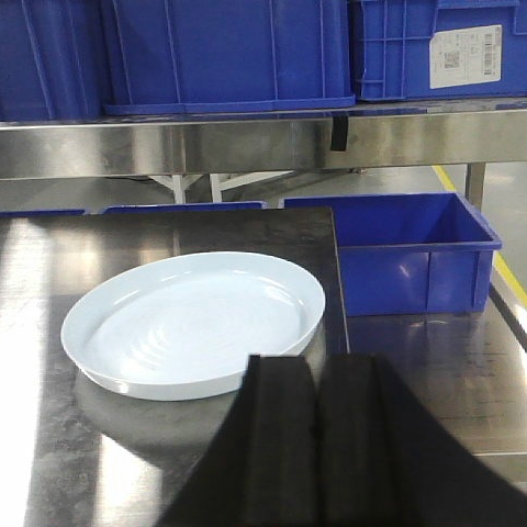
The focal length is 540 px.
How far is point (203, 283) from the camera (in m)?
0.457
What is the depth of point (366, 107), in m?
0.746
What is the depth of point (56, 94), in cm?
65.6
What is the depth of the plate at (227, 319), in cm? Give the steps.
Real span: about 17.4 cm
Endpoints: (65, 347), (324, 304)
Apparent span = sqrt((324 - 65)^2 + (347 - 304)^2) = 263 px
Distance = focal length * real span / apparent span = 540 * 17.4 / 263 = 35.7 cm
